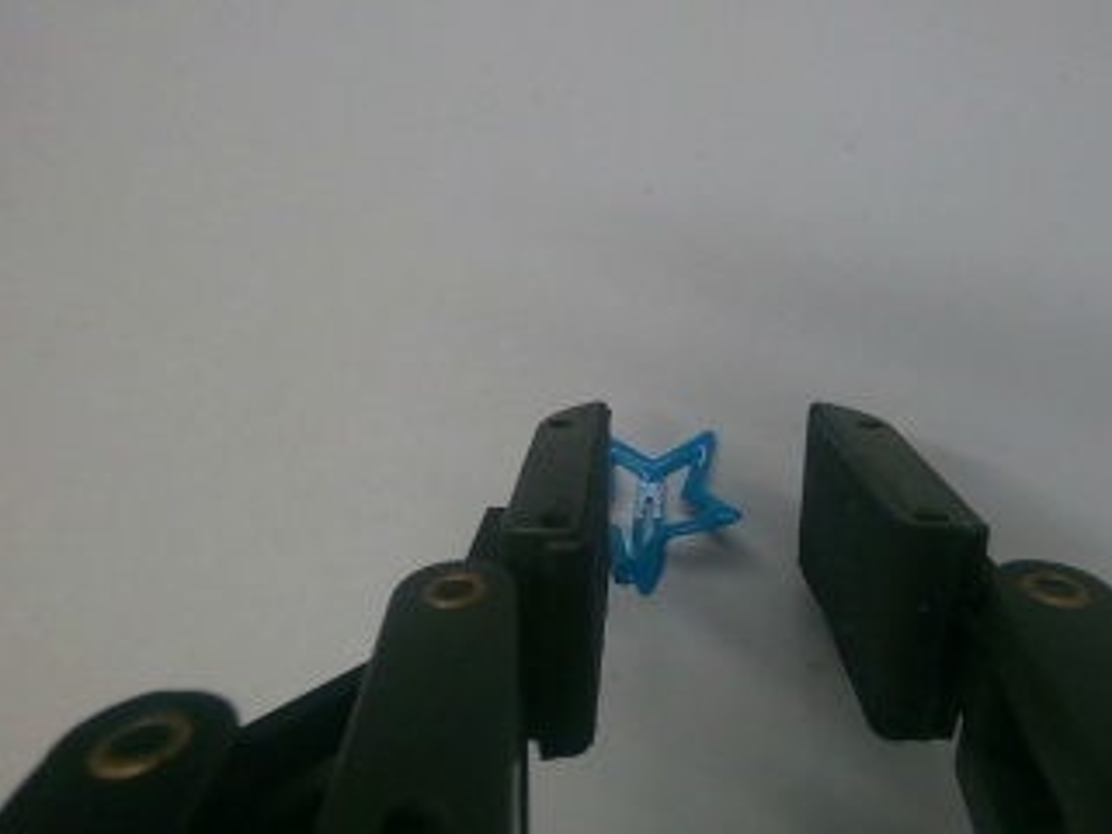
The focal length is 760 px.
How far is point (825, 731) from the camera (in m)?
0.11
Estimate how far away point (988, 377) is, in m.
0.12
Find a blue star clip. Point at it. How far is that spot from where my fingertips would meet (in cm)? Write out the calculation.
Where the fingertips would meet: at (684, 460), depth ~ 11.2 cm
Blue star clip: at (655, 529), depth ~ 12.5 cm
Ahead = object depth - fingertip depth = 12.5 - 11.2 = 1.3 cm
Right of the fingertips ~ -0.4 cm
Down from the fingertips ~ 1.2 cm
Distance = sqrt(ahead**2 + right**2 + down**2) = sqrt(1.3**2 + (-0.4)**2 + 1.2**2) = 1.8 cm
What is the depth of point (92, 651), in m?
0.14
